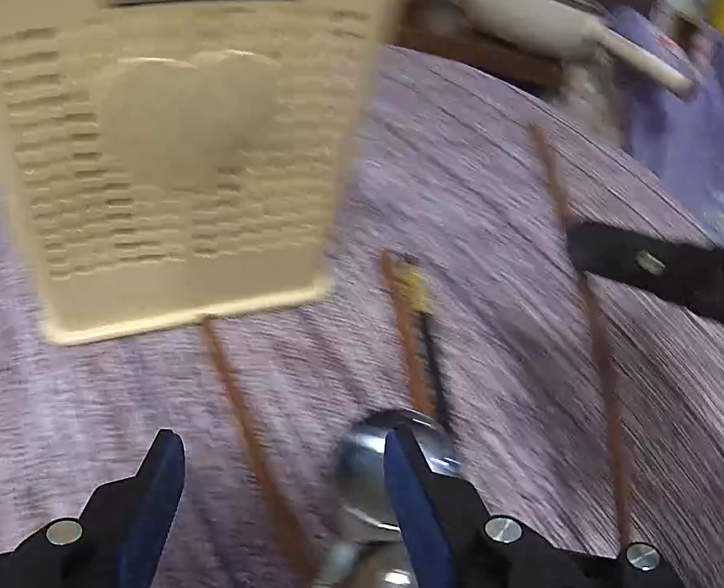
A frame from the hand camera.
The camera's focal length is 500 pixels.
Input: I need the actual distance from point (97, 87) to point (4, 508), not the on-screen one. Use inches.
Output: about 5.7in
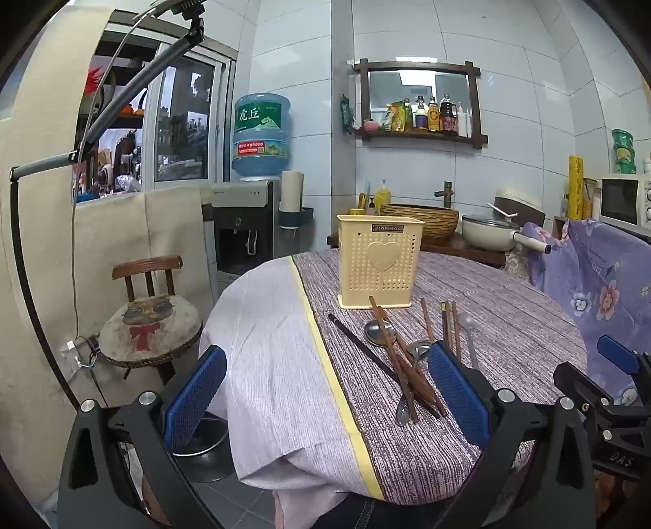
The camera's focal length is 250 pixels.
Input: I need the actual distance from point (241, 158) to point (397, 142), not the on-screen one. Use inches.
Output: about 34.7in
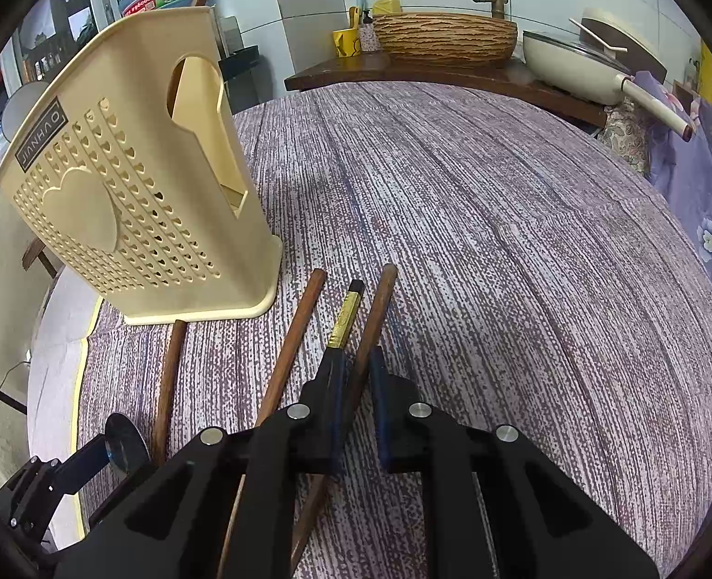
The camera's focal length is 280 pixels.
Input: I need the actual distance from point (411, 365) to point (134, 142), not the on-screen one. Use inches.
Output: about 5.6in
